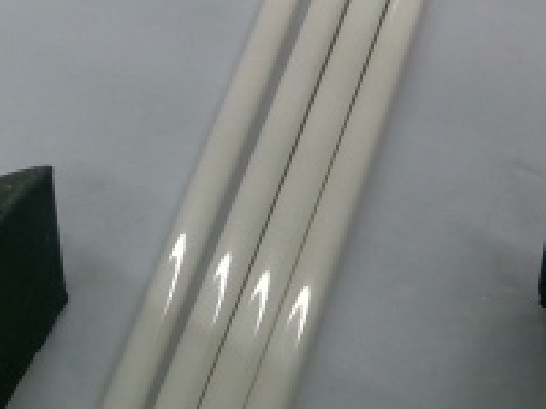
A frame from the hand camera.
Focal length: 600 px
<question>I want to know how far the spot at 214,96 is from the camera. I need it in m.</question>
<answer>That's 0.119 m.</answer>
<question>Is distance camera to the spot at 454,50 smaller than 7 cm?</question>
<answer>no</answer>
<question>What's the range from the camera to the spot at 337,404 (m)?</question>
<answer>Close to 0.098 m.</answer>
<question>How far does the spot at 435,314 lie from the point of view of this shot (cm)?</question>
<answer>The spot at 435,314 sits about 10.5 cm away.</answer>
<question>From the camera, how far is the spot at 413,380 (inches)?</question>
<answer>It's 3.9 in away.</answer>
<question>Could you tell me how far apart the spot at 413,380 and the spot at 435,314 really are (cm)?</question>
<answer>About 1.2 cm.</answer>
